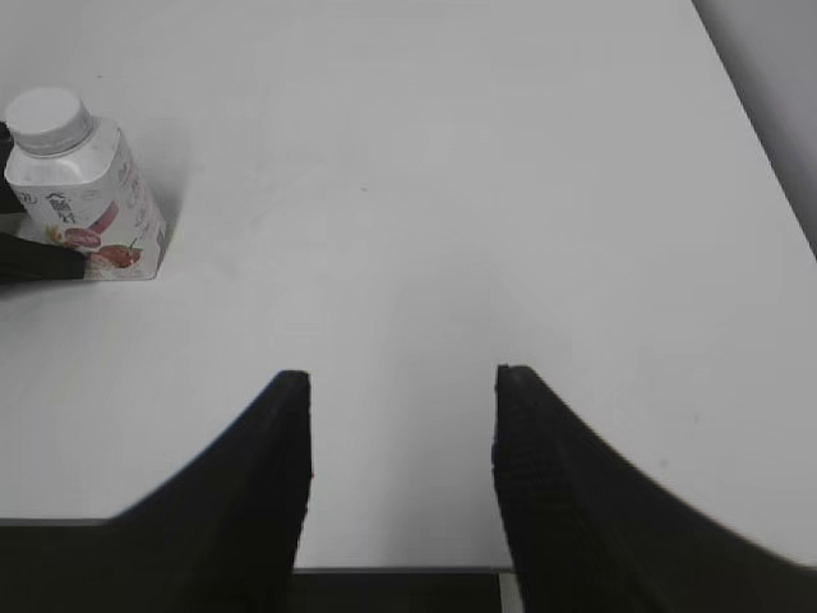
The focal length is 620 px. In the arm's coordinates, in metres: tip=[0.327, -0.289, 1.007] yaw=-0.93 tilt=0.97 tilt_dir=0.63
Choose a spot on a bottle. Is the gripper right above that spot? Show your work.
Bottle: pixel (89, 211)
Going straight down, the gripper lands at: (393, 574)
Gap right in the picture ≈ -0.171 m
Gap up in the picture ≈ 0.184 m
Picture right, in the arm's axes = (cos(yaw), sin(yaw)) = (cos(-0.93), sin(-0.93)) = (0.598, -0.802)
Picture up, in the arm's axes = (-sin(yaw), cos(yaw)) = (0.802, 0.598)
Move = gap right × picture right + gap up × picture up = -0.171 × (0.598, -0.802) + 0.184 × (0.802, 0.598) = (0.045, 0.247) m
Target = tip + move = (0.327, -0.289) + (0.045, 0.247) = (0.372, -0.042) m
Distance to move = √(0.045² + 0.247²) = 0.251 m
Lined up (within 0.02 m)? 0.251 ≥ 0.02, so no
